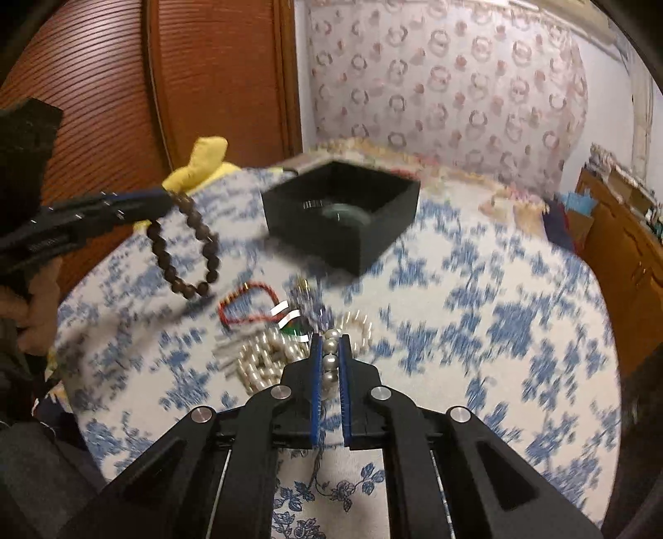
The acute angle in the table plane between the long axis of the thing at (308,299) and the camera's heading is 20 degrees.
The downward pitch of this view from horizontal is 43 degrees.
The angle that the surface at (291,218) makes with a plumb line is 1 degree.
